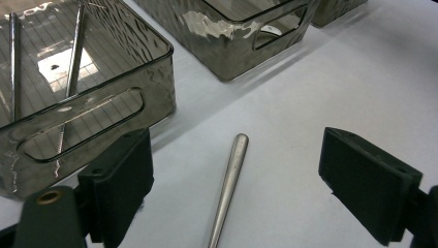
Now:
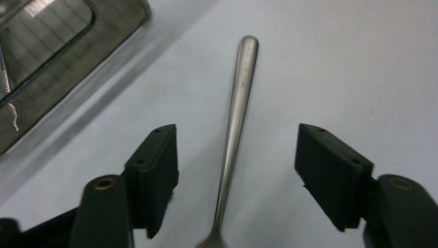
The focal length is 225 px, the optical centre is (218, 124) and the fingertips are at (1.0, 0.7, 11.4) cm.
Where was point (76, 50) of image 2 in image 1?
[120, 127]
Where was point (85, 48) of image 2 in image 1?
[126, 127]
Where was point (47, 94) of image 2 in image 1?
[86, 155]
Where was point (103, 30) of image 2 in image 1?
[142, 116]
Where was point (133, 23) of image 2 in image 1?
[162, 114]
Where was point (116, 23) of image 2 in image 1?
[151, 113]
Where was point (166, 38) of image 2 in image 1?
[183, 127]
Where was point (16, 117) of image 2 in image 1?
[58, 167]
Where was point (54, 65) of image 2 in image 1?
[100, 136]
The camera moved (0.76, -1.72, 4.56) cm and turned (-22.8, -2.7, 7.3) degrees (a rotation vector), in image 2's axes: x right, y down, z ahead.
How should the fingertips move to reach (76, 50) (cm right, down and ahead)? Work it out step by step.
Match in image 1: (120, 127)
Lens distortion: small
Without the rotation = (120, 127) rotated by (22.8, 2.7, -7.3) degrees = (122, 47)
Parallax in x = 122 - 76 = 46 px
Pixels from centre = 122 - 218 = -96 px
Depth = (focal length * move right - pixels from centre * move ahead) / parallax = (225 * 0.76 - (-96) * 4.56) / 46 = (171 - (-437.76)) / 46 = 608.76 / 46 = 13.2 cm
Right of the camera = (x - centre x) * depth / focal length = (76 - 218) * 13.2 / 225 = -8.3 cm
Down from the camera = (y - centre y) * depth / focal length = (50 - 124) * 13.2 / 225 = -4.3 cm
From the fingertips = (right, down, depth) - fingertips = (-8.3, -4.3, 13.2) - (1.0, 0.7, 11.4) = (-9.3, -5.0, 1.8) cm
Between the fingers? no
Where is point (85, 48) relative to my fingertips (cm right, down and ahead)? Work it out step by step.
Match in image 1: (126, 127)
Lens distortion: small
Without the rotation = (126, 127) rotated by (22.8, 2.7, -7.3) degrees = (128, 46)
Parallax in x = 128 - 85 = 43 px
Pixels from centre = 128 - 218 = -90 px
Depth = (focal length * move right - pixels from centre * move ahead) / parallax = (225 * 0.76 - (-90) * 4.56) / 43 = (171 - (-410.4)) / 43 = 581.4 / 43 = 13.5 cm
Right of the camera = (x - centre x) * depth / focal length = (85 - 218) * 13.5 / 225 = -8.0 cm
Down from the camera = (y - centre y) * depth / focal length = (48 - 124) * 13.5 / 225 = -4.6 cm
From the fingertips = (right, down, depth) - fingertips = (-8.0, -4.6, 13.5) - (1.0, 0.7, 11.4) = (-9.0, -5.3, 2.1) cm
Between the fingers? no
